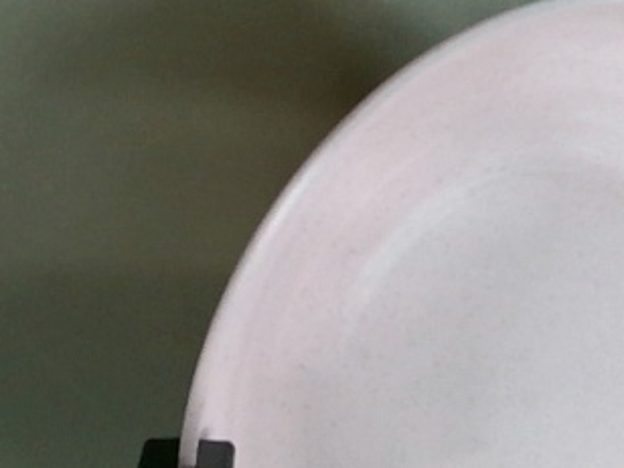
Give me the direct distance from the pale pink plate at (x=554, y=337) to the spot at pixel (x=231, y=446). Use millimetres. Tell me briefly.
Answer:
96 millimetres
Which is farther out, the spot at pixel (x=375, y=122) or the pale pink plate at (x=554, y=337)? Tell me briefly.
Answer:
It's the pale pink plate at (x=554, y=337).
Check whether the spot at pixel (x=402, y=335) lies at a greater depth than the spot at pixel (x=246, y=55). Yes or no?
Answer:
no
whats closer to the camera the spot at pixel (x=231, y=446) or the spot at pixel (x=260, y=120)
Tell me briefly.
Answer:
The spot at pixel (x=231, y=446), it seems.
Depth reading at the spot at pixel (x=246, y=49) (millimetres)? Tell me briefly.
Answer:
Approximately 240 millimetres.
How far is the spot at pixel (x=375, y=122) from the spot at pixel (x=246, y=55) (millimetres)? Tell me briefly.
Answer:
Approximately 93 millimetres.
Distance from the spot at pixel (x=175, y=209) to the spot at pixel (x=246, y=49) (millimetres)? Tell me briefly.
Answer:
About 56 millimetres, straight-line.
